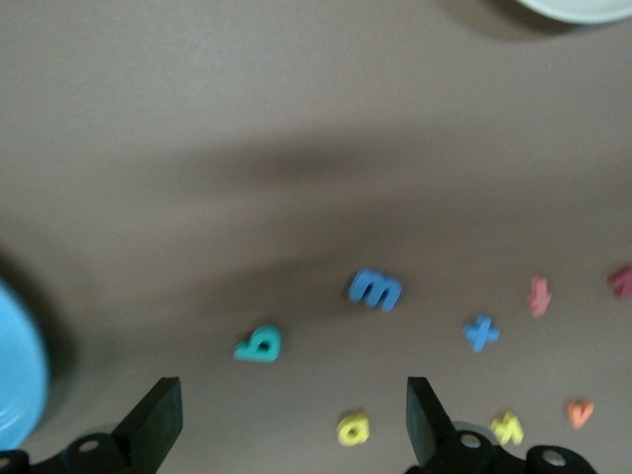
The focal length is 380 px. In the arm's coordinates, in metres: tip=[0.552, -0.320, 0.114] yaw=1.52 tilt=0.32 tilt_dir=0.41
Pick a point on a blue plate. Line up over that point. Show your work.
Blue plate: pixel (23, 351)
Where the gripper would land: (279, 266)
Gap right in the image ≈ -0.176 m
Gap up in the image ≈ -0.041 m
Image right, in the arm's axes = (cos(yaw), sin(yaw)) = (cos(1.52), sin(1.52)) = (0.051, 0.999)
Image up, in the arm's axes = (-sin(yaw), cos(yaw)) = (-0.999, 0.051)
Move = gap right × image right + gap up × image up = -0.176 × (0.051, 0.999) + (-0.041) × (-0.999, 0.051) = (0.032, -0.178) m
Goal = tip + move = (0.552, -0.320) + (0.032, -0.178) = (0.584, -0.498) m
Distance to move = √(0.032² + (-0.178)²) = 0.181 m
Lined up to begin with (within 0.02 m)? 0.181 ≥ 0.02, so no
